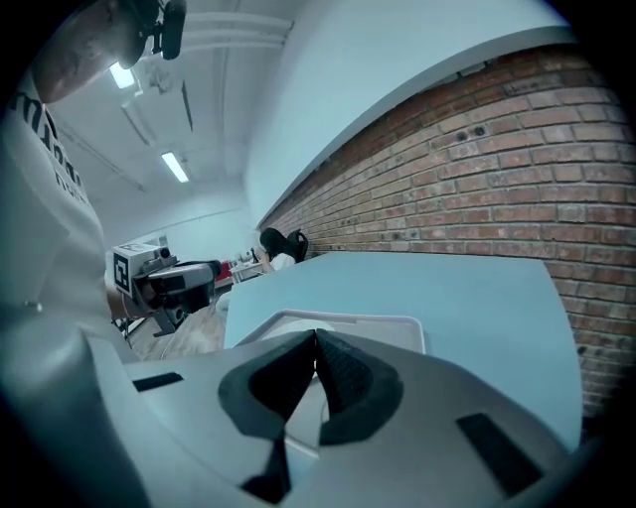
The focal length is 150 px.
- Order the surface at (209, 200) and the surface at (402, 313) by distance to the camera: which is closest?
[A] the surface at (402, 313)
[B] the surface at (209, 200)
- A
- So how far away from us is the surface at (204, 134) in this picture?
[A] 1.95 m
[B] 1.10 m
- A
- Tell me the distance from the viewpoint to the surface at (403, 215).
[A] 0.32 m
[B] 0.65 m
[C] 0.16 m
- B
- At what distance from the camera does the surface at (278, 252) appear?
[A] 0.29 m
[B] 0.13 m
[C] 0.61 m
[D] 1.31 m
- D
